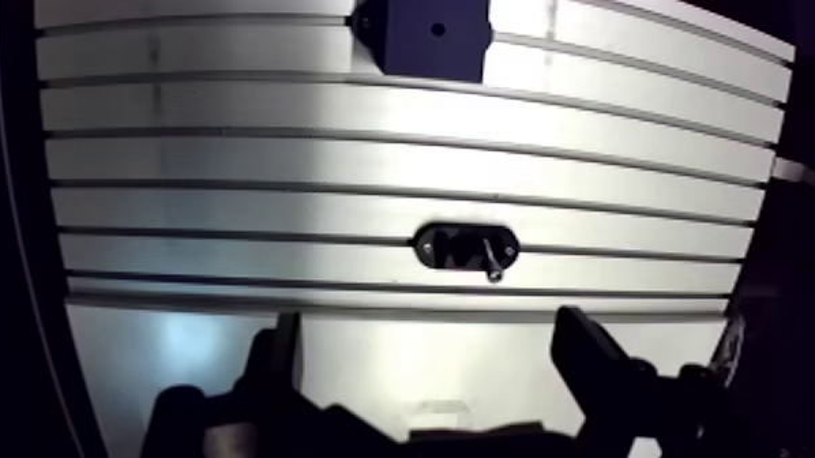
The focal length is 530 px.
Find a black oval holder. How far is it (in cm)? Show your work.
Position in the image: (465, 248)
Edge pixels: (459, 270), (469, 224)
Apparent size = √((469 - 459)² + (270 - 224)²) = 47 px
True size ≈ 4.6 cm
Depth = focal length × true size / apparent size = 530 × 4.6 / 47 = 51.9 cm
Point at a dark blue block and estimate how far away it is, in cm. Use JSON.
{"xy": [431, 30], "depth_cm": 34.4}
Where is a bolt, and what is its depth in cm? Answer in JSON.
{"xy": [492, 262], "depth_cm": 46.0}
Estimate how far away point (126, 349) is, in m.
0.532
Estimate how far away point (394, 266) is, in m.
0.506
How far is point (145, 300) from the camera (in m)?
0.516
